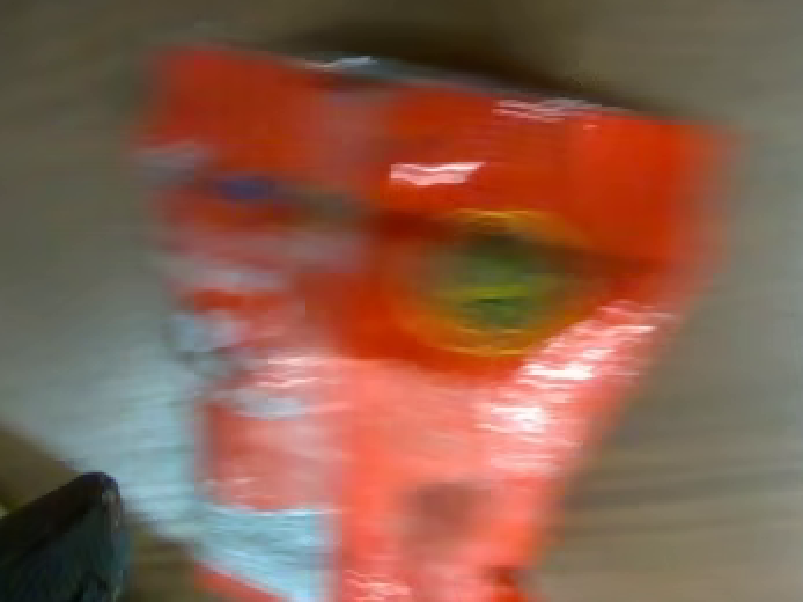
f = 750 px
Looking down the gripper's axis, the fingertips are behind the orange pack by 5.6 cm.
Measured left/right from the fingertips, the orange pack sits 0.9 cm to the left.
